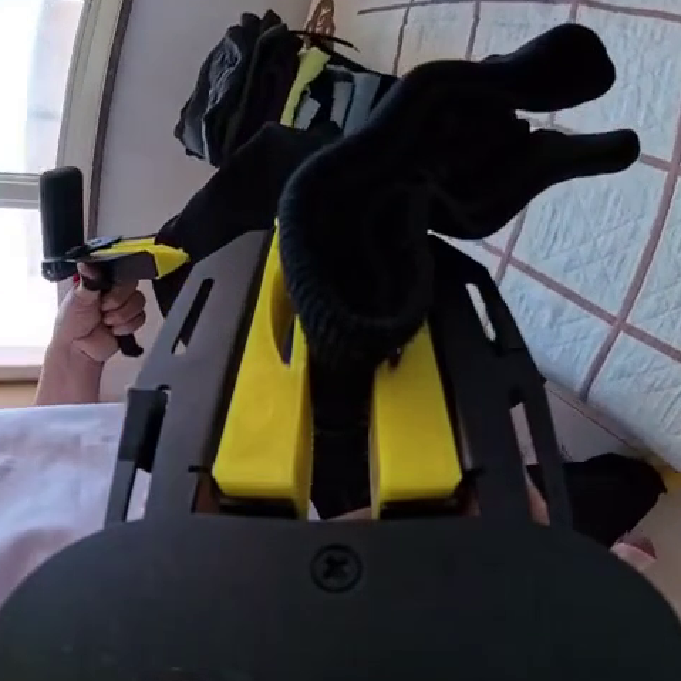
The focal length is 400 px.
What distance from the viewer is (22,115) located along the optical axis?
0.812 metres

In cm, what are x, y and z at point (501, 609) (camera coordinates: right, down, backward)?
(2.1, 3.8, -4.6)

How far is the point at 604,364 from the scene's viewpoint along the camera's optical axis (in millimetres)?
426

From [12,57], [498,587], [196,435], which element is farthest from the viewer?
[12,57]

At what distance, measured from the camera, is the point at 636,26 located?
0.300 meters

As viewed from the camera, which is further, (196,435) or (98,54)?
(98,54)

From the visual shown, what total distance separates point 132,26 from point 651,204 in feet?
3.661

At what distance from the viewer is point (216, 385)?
7.7cm

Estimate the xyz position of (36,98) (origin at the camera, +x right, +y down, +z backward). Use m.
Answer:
(-0.901, -0.656, -0.805)

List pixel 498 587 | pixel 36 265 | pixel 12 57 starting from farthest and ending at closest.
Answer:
1. pixel 36 265
2. pixel 12 57
3. pixel 498 587

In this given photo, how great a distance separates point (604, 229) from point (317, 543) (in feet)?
1.616

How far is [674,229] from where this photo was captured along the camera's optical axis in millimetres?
330

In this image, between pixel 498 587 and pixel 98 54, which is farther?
pixel 98 54

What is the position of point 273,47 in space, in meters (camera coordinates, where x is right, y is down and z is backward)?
(-0.118, -0.492, -0.550)

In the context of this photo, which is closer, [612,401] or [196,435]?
[196,435]

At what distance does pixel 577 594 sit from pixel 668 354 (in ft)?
1.494

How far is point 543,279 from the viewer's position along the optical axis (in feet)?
1.563

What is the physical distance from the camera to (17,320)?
3.789 ft

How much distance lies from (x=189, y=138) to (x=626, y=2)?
746mm

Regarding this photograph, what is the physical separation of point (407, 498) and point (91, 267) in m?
0.350

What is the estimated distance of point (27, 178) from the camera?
90.7cm

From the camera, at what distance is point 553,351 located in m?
0.483

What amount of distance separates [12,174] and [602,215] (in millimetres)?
1438
